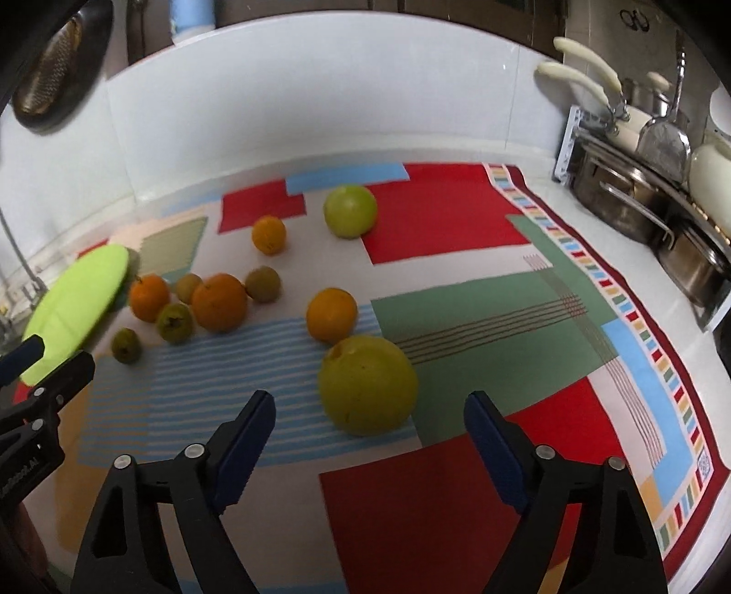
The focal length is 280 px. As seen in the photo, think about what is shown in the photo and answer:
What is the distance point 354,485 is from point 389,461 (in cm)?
2.2

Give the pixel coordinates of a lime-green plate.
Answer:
(72, 310)

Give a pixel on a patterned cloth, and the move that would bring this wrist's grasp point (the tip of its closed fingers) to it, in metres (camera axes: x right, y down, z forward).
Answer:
(480, 329), offset (0.076, -0.026, 0.057)

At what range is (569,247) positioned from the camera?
261 millimetres

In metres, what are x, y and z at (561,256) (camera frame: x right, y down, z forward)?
(0.207, -0.062, 0.249)

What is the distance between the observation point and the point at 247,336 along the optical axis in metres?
0.18

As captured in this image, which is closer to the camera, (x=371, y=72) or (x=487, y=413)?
(x=487, y=413)

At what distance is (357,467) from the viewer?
12.8 centimetres

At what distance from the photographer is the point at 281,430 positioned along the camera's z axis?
140 mm

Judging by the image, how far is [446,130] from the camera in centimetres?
34.3

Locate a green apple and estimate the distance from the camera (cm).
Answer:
(350, 210), 22.9 cm

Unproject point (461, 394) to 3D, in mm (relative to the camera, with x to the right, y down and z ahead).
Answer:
(54, 47, 155)

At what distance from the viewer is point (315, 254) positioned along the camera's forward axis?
24.2cm

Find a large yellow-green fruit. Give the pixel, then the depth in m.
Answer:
(367, 384), 0.114 m

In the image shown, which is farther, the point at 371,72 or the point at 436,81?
the point at 436,81

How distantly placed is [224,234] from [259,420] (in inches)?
9.87

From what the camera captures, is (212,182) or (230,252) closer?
(230,252)

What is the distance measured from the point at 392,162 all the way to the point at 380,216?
0.13 metres

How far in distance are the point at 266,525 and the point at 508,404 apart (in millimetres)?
151

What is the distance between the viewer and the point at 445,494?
0.385 feet

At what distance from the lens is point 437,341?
180 millimetres
